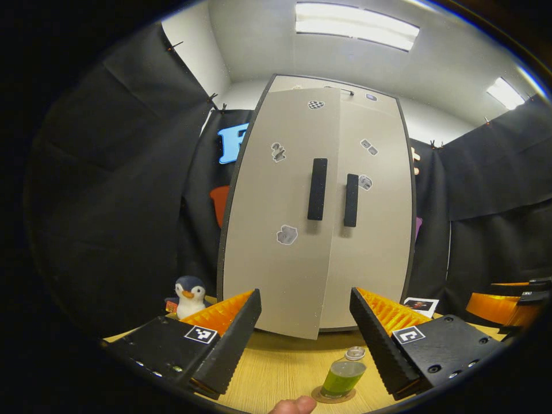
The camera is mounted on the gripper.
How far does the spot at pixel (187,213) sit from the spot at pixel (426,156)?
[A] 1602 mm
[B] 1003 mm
B
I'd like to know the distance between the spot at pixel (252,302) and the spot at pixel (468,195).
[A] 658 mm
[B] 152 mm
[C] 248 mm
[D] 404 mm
A
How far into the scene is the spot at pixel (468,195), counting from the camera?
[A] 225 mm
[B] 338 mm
B
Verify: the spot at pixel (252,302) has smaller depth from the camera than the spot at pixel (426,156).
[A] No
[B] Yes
B
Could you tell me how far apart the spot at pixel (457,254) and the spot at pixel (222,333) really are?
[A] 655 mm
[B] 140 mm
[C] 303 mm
A
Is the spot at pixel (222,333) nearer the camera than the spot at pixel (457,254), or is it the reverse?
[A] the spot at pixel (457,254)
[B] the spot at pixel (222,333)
B
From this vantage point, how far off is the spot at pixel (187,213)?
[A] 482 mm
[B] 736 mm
B
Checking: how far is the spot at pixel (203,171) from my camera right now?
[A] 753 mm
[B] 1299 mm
A
